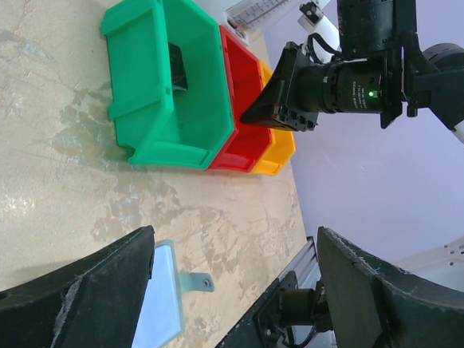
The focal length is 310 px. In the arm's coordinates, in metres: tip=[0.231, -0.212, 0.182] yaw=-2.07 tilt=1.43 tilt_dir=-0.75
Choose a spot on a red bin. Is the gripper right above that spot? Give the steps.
Red bin: at (249, 142)
Where the gripper would land: (32, 264)
Error right in the image ~ 0.242 m
Error up in the image ~ 0.225 m
Image right, in the arm's axes = (cos(yaw), sin(yaw)) = (cos(-2.07), sin(-2.07)) = (-0.479, -0.878)
Image up, in the arm's axes = (-sin(yaw), cos(yaw)) = (0.878, -0.479)
Move = error right * image right + error up * image up = 0.242 * (-0.479, -0.878) + 0.225 * (0.878, -0.479) = (0.082, -0.320) m
Target = tip + move = (0.231, -0.212) + (0.082, -0.320) = (0.313, -0.532) m
Length of the move = sqrt(0.082**2 + (-0.320)**2) = 0.330 m
Lined up (within 0.02 m)? 0.330 >= 0.02, so no
